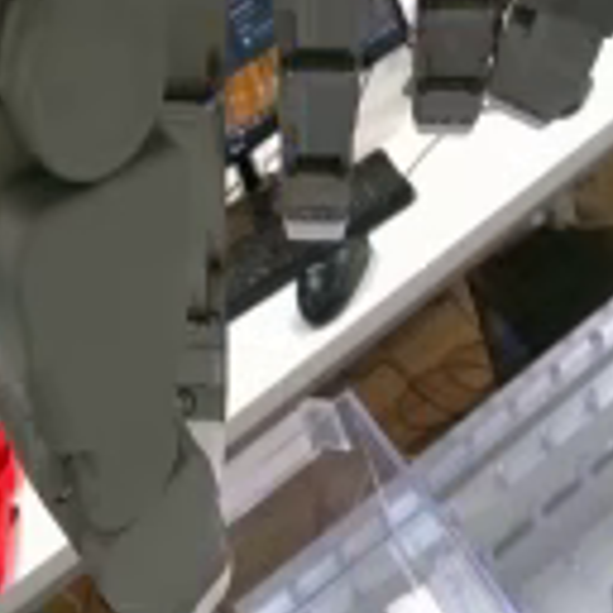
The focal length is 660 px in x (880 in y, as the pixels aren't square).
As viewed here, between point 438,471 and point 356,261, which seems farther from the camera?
point 356,261

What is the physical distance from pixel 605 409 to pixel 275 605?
16.3 cm

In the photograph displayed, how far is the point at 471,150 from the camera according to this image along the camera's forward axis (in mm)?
769

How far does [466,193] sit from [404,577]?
468 mm

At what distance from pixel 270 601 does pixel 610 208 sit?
1.967 metres

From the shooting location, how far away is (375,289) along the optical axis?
0.637 meters

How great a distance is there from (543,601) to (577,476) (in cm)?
5.0

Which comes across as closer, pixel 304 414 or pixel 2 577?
pixel 304 414

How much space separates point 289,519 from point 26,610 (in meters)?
0.416

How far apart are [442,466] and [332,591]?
0.071 meters

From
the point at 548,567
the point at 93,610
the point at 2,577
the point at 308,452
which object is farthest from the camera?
the point at 93,610

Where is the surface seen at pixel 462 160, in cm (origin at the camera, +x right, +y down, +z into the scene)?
(17.8, -12.7, 76.2)

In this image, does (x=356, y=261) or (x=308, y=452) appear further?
(x=356, y=261)

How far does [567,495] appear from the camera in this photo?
273 mm

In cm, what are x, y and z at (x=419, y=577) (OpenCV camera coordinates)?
(4.6, 8.3, 26.9)

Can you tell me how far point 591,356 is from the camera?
0.324 meters

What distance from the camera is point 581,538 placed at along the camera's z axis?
25.5cm

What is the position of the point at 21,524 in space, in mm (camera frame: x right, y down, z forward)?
(-286, 165, 645)

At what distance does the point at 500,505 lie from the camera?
0.940ft

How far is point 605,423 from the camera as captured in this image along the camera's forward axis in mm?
290

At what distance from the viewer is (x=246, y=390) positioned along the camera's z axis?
616 millimetres

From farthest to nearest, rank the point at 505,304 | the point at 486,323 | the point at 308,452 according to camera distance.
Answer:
the point at 486,323 → the point at 505,304 → the point at 308,452

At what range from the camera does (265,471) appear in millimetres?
279
